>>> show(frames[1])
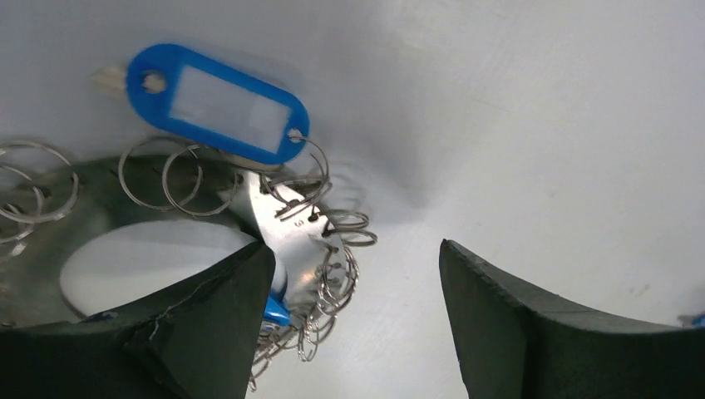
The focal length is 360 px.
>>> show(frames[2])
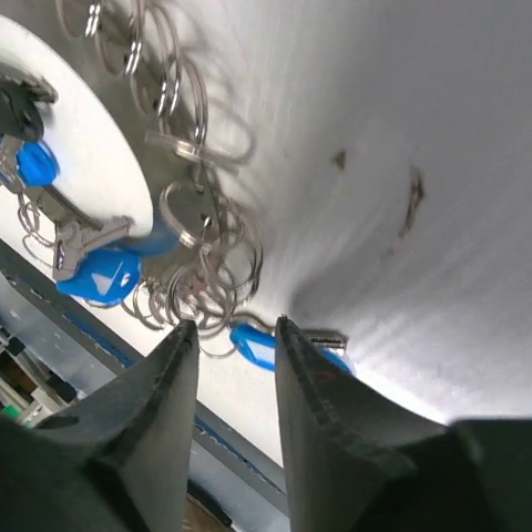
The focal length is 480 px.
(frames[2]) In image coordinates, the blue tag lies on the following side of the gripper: left.
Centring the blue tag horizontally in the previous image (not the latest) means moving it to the right.
